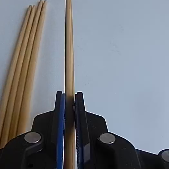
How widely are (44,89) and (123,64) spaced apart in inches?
3.06

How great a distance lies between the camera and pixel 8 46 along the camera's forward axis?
0.708ft

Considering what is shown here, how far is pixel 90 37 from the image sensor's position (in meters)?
0.208

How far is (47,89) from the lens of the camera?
0.182 m

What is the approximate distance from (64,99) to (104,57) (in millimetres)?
90

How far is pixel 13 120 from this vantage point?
164 mm

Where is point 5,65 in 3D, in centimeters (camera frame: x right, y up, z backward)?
(-8.5, 1.9, -20.2)

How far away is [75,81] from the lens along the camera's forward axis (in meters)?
0.183

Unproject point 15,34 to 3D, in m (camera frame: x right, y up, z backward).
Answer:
(-0.084, 0.059, -0.225)

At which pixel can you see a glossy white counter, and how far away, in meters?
(163,34), 0.198 meters

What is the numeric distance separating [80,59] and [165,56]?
0.086 m

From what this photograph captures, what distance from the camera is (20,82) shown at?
183 mm

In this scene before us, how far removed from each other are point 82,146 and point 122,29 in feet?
0.520

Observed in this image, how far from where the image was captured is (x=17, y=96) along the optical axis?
0.176 m

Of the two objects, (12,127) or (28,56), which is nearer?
(12,127)

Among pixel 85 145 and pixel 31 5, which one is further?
pixel 31 5

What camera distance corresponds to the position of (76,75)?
7.32 inches

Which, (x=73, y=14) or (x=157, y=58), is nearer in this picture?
(x=157, y=58)
